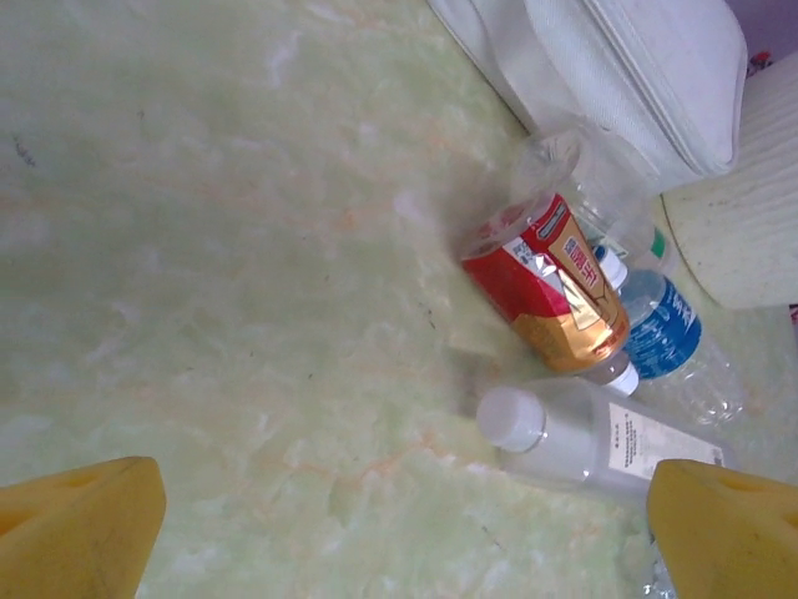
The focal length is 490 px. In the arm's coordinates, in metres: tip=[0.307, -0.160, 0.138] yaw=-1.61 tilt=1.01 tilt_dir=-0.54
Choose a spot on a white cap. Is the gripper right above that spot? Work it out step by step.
White cap: at (511, 414)
Where the gripper would land: (215, 454)
Gap right in the picture ≈ 0.123 m
Gap up in the picture ≈ 0.020 m
Picture right, in the arm's axes = (cos(yaw), sin(yaw)) = (cos(-1.61), sin(-1.61)) = (-0.039, -0.999)
Picture up, in the arm's axes = (-sin(yaw), cos(yaw)) = (0.999, -0.039)
Move = gap right × picture right + gap up × picture up = 0.123 × (-0.039, -0.999) + 0.020 × (0.999, -0.039) = (0.015, -0.124) m
Target = tip + move = (0.307, -0.160) + (0.015, -0.124) = (0.322, -0.284) m
Length of the move = √(0.015² + (-0.124)²) = 0.125 m
Lined up (within 0.02 m)? 0.125 ≥ 0.02, so no
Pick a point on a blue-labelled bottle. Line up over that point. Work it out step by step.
Blue-labelled bottle: at (680, 362)
Where the gripper would land: (215, 454)
Gap right in the picture ≈ 0.271 m
Gap up in the picture ≈ 0.062 m
Picture right, in the arm's axes = (cos(yaw), sin(yaw)) = (cos(-1.61), sin(-1.61)) = (-0.039, -0.999)
Picture up, in the arm's axes = (-sin(yaw), cos(yaw)) = (0.999, -0.039)
Move = gap right × picture right + gap up × picture up = 0.271 × (-0.039, -0.999) + 0.062 × (0.999, -0.039) = (0.051, -0.273) m
Target = tip + move = (0.307, -0.160) + (0.051, -0.273) = (0.358, -0.433) m
Length of the move = √(0.051² + (-0.273)²) = 0.278 m
Already lined up (within 0.02 m)? 0.278 ≥ 0.02, so no
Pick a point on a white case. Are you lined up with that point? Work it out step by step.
White case: at (652, 69)
Where the gripper would land: (215, 454)
Gap right in the picture ≈ 0.198 m
Gap up in the picture ≈ 0.223 m
Picture right, in the arm's axes = (cos(yaw), sin(yaw)) = (cos(-1.61), sin(-1.61)) = (-0.039, -0.999)
Picture up, in the arm's axes = (-sin(yaw), cos(yaw)) = (0.999, -0.039)
Move = gap right × picture right + gap up × picture up = 0.198 × (-0.039, -0.999) + 0.223 × (0.999, -0.039) = (0.215, -0.206) m
Target = tip + move = (0.307, -0.160) + (0.215, -0.206) = (0.522, -0.366) m
Length of the move = √(0.215² + (-0.206)²) = 0.298 m
Lined up (within 0.02 m)? 0.298 ≥ 0.02, so no
